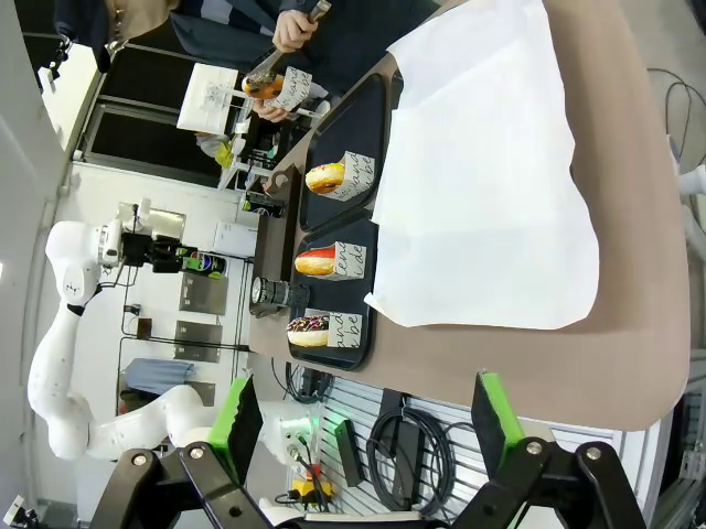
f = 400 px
Of the surface at 96,471 and the surface at 279,268, the one sitting further away is the surface at 96,471.
Measured from the camera, the farther of the surface at 29,202 and the surface at 89,503 is the surface at 89,503.
In this photo, of the surface at 595,158 and the surface at 327,435, the more distant one is the surface at 327,435.
The surface at 308,363 lies at roughly 0.78 meters from the camera.
